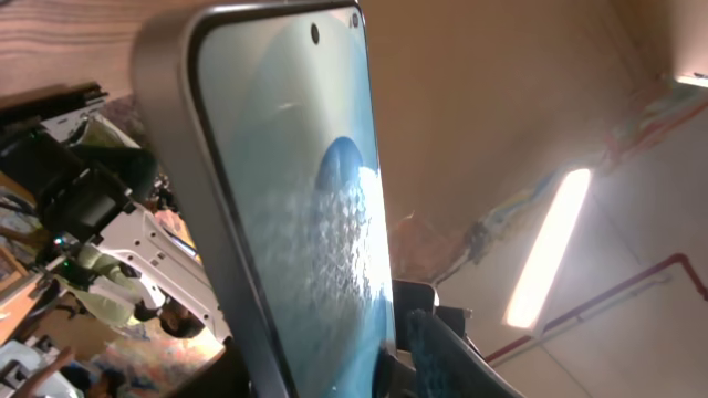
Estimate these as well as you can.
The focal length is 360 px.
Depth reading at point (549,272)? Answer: ~189cm
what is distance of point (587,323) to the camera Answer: ~214cm
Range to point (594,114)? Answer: ~85cm
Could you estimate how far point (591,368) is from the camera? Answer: ~214cm
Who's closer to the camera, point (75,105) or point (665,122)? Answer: point (75,105)
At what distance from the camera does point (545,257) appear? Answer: ~195cm
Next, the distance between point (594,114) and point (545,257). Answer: ~130cm
